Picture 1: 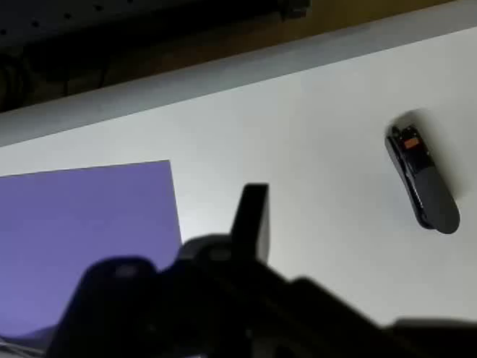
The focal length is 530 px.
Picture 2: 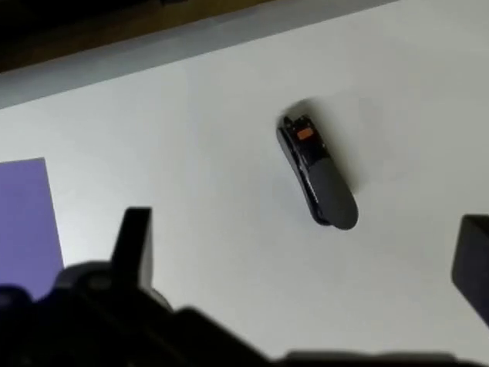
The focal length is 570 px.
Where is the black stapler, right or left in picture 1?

right

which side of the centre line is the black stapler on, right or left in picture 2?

right

